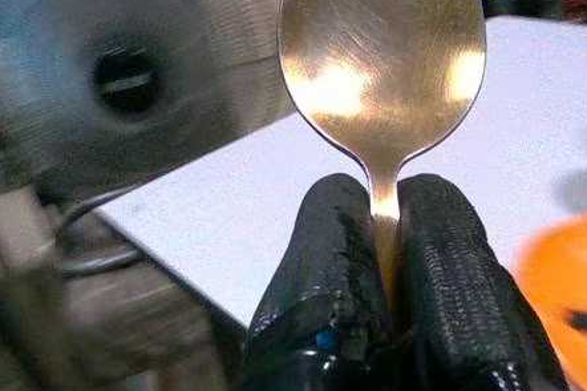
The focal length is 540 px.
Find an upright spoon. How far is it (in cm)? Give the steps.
Location: (381, 29)
Edges: (309, 124), (485, 39)
Size in pixels = √((485 − 309)² + (124 − 39)²) = 195 px
Physical size ≈ 4.1 cm
Depth = focal length × physical size ÷ size in pixels = 540 × 4.1 ÷ 195 = 11.4 cm
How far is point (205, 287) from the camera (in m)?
0.348
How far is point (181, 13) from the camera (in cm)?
76.0
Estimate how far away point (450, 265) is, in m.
0.068
